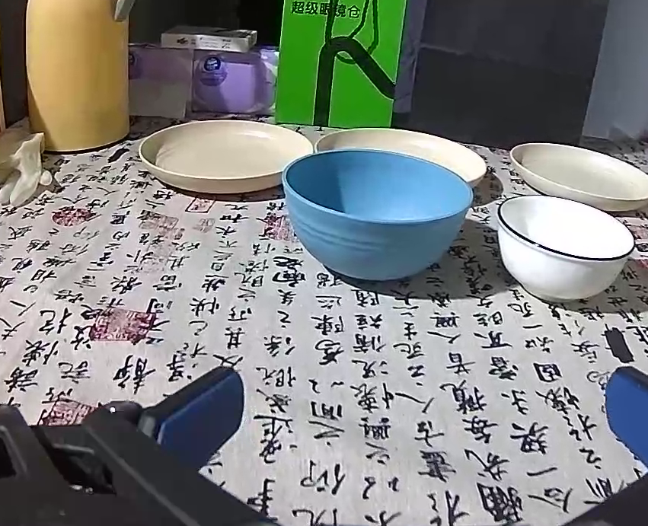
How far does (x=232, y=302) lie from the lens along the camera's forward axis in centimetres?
41.6

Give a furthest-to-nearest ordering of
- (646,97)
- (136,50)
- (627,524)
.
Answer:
(646,97) > (136,50) > (627,524)

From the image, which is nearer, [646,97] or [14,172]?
[14,172]

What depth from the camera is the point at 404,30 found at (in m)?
0.782

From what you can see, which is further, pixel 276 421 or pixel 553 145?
pixel 553 145

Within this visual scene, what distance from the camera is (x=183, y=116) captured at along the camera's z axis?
796 millimetres

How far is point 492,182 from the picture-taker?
0.672 m

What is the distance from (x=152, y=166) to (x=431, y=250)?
1.027 feet

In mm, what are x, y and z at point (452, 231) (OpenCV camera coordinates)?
(95, -23, 415)

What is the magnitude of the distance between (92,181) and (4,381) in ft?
1.060

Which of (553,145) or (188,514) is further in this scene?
(553,145)

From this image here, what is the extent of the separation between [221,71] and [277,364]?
58.6 cm

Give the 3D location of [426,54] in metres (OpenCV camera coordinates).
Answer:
(0.140, -0.299, 0.768)

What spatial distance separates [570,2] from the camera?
2.235ft

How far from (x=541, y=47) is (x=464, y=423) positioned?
609 mm

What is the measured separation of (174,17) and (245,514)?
144.35 inches

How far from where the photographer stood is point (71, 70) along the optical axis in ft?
2.037

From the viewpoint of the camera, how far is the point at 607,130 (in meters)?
1.798

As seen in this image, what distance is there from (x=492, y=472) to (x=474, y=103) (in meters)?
0.619

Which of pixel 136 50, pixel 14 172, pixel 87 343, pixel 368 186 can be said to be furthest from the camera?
pixel 136 50

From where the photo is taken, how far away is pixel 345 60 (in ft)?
2.558

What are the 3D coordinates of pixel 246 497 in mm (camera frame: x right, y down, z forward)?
(-42, 117, 269)

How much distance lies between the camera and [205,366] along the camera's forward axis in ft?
1.156
